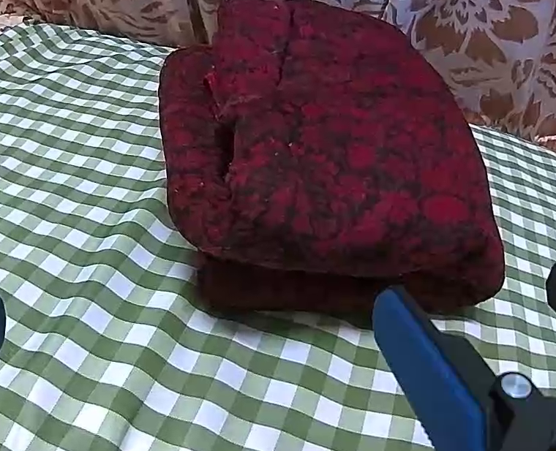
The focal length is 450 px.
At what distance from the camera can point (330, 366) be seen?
0.817 feet

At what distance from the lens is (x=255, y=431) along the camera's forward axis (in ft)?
0.686

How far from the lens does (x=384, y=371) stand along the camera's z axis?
25.4 centimetres

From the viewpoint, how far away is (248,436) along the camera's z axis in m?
0.206

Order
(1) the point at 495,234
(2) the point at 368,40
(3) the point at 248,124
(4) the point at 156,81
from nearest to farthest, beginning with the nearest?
(3) the point at 248,124, (1) the point at 495,234, (2) the point at 368,40, (4) the point at 156,81

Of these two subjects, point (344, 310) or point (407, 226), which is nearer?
point (407, 226)

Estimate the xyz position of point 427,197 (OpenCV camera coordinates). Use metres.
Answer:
(0.080, -0.013, 0.229)

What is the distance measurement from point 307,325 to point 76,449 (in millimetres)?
147

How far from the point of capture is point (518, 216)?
0.387m

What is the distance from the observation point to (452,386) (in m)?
0.081

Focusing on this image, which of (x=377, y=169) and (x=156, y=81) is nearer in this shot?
(x=377, y=169)

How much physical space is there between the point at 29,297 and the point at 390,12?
46.0 cm

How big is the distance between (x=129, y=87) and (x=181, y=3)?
155 mm

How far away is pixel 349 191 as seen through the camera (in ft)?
0.703

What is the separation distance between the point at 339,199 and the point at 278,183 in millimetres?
32

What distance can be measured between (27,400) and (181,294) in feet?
0.353

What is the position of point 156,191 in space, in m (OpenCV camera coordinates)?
(-0.092, -0.025, 0.330)

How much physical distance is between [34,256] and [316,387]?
198 mm

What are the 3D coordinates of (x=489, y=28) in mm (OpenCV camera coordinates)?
(263, -217, 456)

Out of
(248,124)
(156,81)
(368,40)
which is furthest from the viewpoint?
(156,81)

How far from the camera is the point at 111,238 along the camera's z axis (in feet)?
0.947

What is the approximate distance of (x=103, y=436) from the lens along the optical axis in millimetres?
185

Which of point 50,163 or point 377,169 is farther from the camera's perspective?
point 50,163
